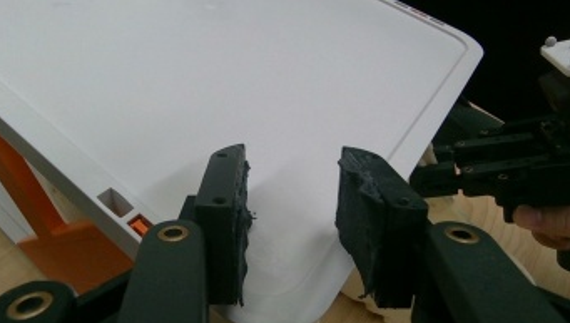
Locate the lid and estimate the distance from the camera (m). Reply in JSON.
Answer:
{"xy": [196, 72], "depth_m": 0.154}

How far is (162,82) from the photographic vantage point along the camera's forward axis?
144 millimetres

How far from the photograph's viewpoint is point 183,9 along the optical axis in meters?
0.186

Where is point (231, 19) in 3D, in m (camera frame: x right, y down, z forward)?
(-0.028, -0.075, 0.191)

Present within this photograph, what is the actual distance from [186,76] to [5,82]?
0.214 feet

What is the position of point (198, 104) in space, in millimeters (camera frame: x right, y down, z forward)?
(-34, -22, 141)

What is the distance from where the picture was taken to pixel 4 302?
0.050 m

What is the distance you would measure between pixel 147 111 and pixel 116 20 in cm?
6.4

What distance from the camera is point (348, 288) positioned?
0.962 ft

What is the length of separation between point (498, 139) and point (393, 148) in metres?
0.176

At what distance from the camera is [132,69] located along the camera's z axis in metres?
0.145

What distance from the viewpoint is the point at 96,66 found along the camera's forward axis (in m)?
0.141

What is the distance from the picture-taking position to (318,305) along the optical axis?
9.0 cm

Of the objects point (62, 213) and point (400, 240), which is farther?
point (62, 213)

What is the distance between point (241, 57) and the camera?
0.170 metres

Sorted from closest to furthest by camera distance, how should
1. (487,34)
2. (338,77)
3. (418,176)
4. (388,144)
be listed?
(388,144) < (338,77) < (418,176) < (487,34)

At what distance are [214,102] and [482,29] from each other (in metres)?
0.523

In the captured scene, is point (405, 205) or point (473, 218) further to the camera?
point (473, 218)
